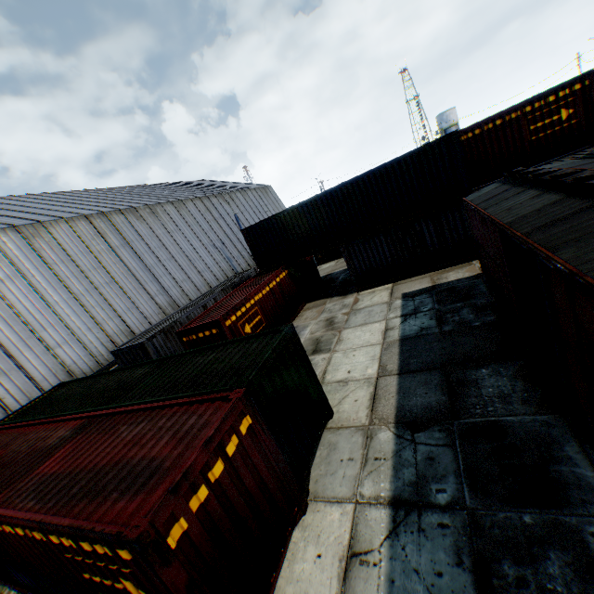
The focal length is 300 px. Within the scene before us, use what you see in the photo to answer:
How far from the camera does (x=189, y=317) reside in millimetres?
17328

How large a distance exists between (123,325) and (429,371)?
18818 mm

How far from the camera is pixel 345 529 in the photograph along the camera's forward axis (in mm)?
5480

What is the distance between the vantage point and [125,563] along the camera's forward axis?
3932 millimetres

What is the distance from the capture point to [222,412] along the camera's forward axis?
529 centimetres

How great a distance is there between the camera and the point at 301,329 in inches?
623

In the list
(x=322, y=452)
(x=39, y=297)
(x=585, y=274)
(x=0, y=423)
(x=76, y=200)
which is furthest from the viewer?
(x=76, y=200)

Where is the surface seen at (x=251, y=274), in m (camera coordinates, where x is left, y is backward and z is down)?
(3.65, -24.08, -1.84)

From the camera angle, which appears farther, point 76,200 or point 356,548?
point 76,200

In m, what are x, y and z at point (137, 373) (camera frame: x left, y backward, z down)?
(5.34, -9.96, 2.57)

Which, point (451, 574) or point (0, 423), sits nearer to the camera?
point (451, 574)

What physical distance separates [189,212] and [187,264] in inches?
269

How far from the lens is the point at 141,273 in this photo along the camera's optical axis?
2244cm

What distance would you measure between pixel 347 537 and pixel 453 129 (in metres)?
80.3

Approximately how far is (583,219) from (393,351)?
648cm

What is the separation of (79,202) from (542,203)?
3131 cm

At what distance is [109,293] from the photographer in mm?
19859

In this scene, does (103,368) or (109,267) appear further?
(109,267)

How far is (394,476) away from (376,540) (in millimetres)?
1243

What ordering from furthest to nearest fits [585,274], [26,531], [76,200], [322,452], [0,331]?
[76,200] → [0,331] → [322,452] → [26,531] → [585,274]

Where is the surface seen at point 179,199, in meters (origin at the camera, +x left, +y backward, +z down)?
(11.77, -29.77, -9.81)

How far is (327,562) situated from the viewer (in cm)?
510

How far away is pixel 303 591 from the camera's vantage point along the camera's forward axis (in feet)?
15.9
